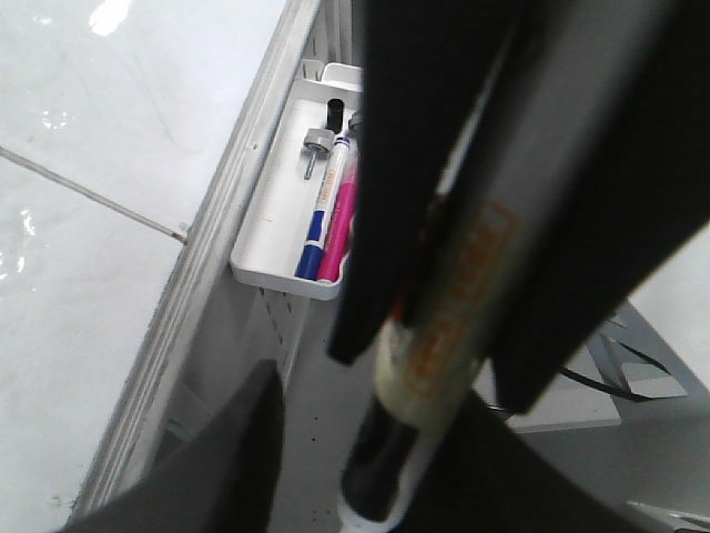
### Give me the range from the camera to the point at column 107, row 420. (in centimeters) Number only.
20

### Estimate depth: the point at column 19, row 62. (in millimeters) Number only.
208

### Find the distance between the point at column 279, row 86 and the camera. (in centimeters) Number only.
31

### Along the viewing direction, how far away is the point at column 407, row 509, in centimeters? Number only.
10

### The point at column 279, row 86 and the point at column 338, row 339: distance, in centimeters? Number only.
25

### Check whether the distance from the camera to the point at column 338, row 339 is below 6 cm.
No

